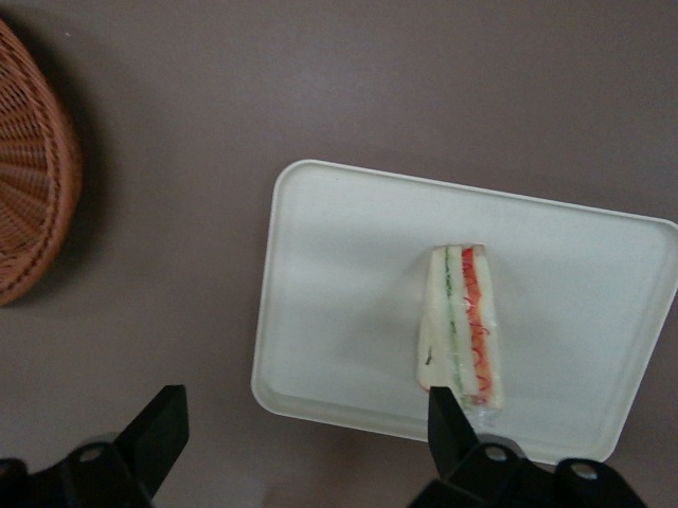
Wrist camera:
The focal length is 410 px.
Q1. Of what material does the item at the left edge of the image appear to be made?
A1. Woven wicker or a similar material

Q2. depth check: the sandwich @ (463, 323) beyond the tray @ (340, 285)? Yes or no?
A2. no

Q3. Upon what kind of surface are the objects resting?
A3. A plain, greyish-brown flat surface

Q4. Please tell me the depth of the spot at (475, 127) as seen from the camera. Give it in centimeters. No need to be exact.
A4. approx. 36 centimeters

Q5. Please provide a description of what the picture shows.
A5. The picture shows a wrapped sandwich on a white rectangular tray, with part of a reddish-brown woven basket at the left and black gripper fingers along the bottom edge.

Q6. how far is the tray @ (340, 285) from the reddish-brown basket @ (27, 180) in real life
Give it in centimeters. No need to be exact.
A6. approx. 31 centimeters

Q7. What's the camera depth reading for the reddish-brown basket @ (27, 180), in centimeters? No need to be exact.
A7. approx. 39 centimeters

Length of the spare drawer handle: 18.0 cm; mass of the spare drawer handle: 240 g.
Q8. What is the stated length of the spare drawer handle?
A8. 18.0 cm

